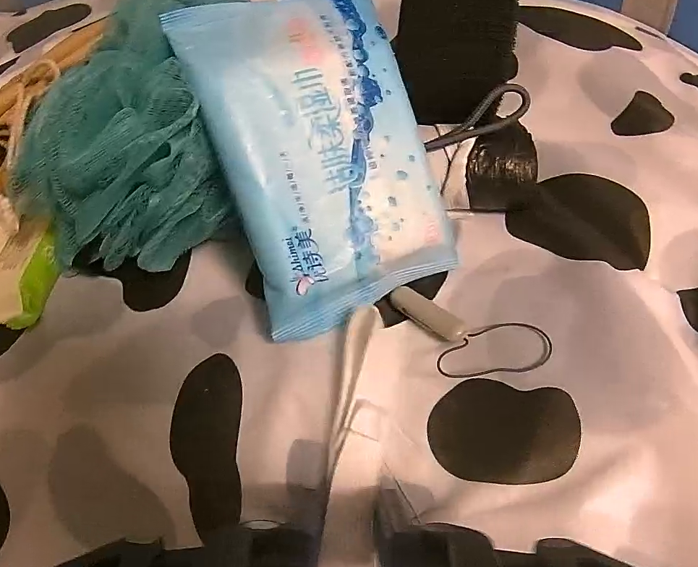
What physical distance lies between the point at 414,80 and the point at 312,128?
0.062 meters

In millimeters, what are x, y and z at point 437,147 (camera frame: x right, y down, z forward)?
(35, -55, 212)

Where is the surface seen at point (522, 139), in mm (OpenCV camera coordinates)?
(73, -64, 220)

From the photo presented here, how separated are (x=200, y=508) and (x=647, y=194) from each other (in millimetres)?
236

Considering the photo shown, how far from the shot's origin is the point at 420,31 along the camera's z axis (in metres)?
0.200

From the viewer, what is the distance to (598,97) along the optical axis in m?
0.275

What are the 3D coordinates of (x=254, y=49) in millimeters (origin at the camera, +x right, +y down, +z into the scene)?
(-32, -81, 172)

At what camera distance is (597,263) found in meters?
0.198

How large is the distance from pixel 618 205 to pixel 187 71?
191 millimetres

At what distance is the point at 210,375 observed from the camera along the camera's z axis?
185mm

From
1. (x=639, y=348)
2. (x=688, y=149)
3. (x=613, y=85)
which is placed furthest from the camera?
(x=613, y=85)

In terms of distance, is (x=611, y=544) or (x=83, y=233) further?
(x=83, y=233)

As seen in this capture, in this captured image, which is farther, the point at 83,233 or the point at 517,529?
the point at 83,233

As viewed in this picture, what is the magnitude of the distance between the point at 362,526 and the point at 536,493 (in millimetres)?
56

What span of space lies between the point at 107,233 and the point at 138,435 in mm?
76

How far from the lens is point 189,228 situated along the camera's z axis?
0.195 m

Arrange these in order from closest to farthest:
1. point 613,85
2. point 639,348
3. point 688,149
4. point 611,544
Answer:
1. point 611,544
2. point 639,348
3. point 688,149
4. point 613,85

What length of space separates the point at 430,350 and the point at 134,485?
0.367ft

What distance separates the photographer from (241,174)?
0.568 ft

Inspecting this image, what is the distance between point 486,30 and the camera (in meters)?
0.197

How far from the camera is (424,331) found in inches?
7.75

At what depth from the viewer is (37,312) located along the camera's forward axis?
0.670ft

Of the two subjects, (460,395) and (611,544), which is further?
(460,395)
